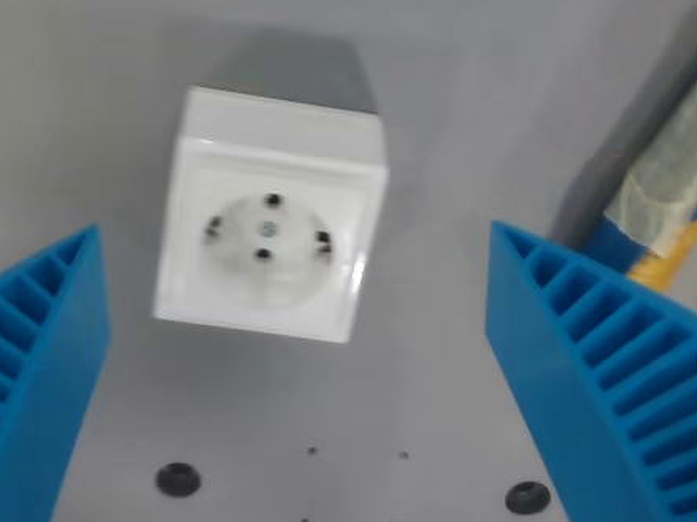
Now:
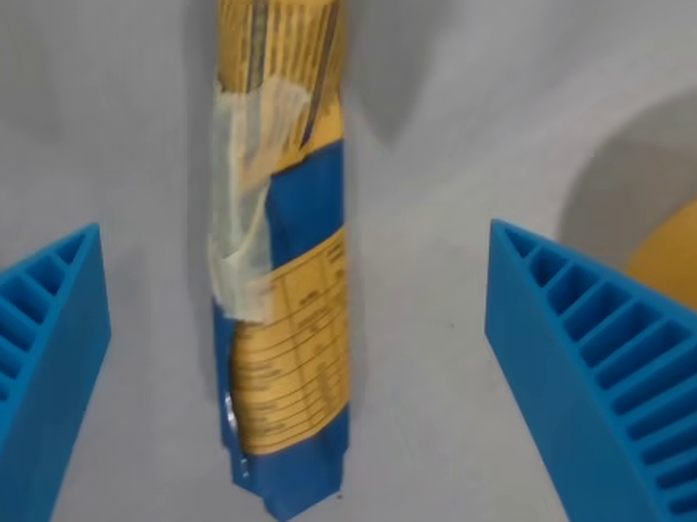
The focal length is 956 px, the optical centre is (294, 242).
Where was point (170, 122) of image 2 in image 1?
[629, 82]
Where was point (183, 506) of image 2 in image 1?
[453, 360]
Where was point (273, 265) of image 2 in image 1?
[691, 219]
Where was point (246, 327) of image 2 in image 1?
[649, 257]
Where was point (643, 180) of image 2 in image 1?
out of view
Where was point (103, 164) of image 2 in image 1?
[563, 91]
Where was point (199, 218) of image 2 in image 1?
[602, 157]
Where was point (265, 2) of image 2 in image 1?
out of view
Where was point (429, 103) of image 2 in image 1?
out of view
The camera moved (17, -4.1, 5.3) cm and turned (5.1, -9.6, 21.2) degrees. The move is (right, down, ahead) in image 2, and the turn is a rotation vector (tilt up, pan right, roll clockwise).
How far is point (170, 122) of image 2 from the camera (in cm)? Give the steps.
Match in image 1: (629, 82)
Lens distortion: small
Corrected for the turn = (629, 82) rotated by (-5.1, 9.6, -21.2) degrees = (739, 13)
Parallax in x = 739 − 170 = 569 px
Pixels from centre = 739 − 294 = 445 px
Depth = (focal length × move right − pixels from centre × move ahead) / parallax = (956 × 17 − 445 × 5.3) / 569 = (16252 − 2358.5) / 569 = 13893.5 / 569 = 24.4 cm
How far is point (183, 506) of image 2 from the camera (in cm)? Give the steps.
Match in image 1: (453, 360)
Lens distortion: small
Corrected for the turn = (453, 360) rotated by (-5.1, 9.6, -21.2) degrees = (674, 353)
Parallax in x = 674 − 183 = 491 px
Pixels from centre = 674 − 294 = 380 px
Depth = (focal length × move right − pixels from centre × move ahead) / parallax = (956 × 17 − 380 × 5.3) / 491 = (16252 − 2014) / 491 = 14238 / 491 = 29.0 cm
